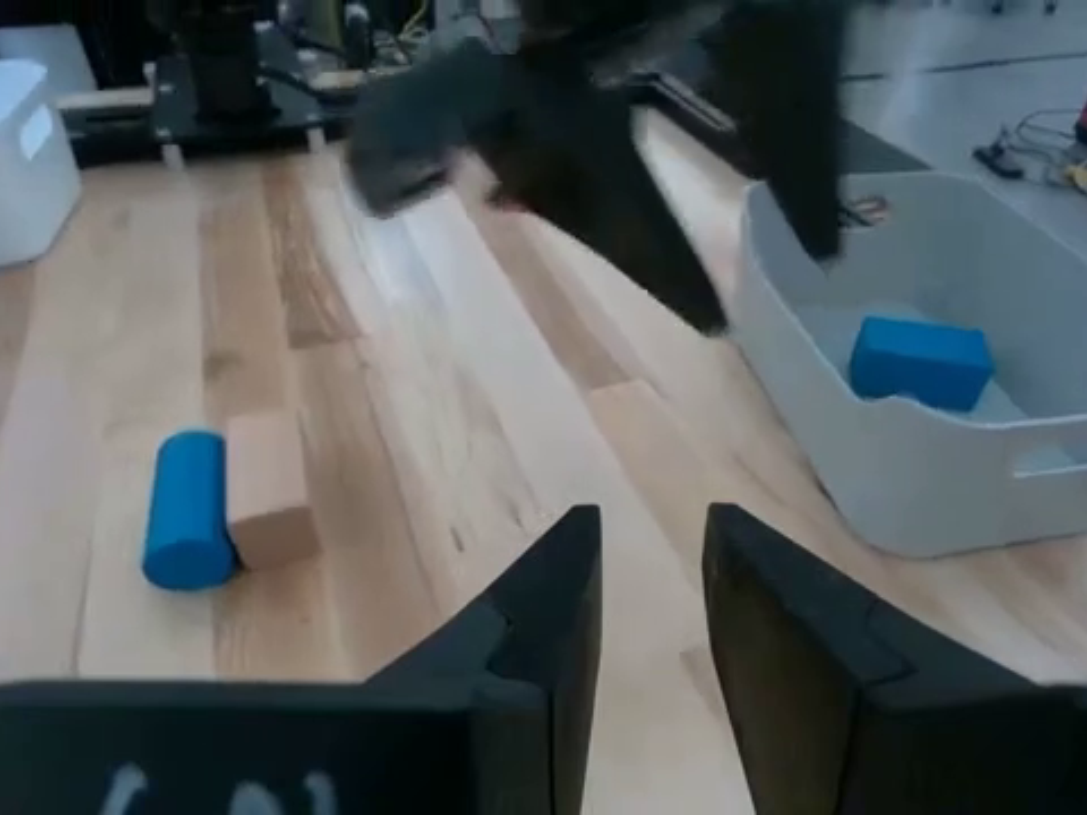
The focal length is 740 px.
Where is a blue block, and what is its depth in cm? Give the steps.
Location: (920, 365)
Edge pixels: (852, 352), (993, 375)
Apparent span = sqrt((993 - 852)**2 + (375 - 352)**2) = 143 px
Real span ~ 6.5 cm
Distance = focal length * real span / apparent span = 740 * 6.5 / 143 = 33.6 cm
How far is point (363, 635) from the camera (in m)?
0.27
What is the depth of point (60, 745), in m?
0.03
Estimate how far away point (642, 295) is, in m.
0.45
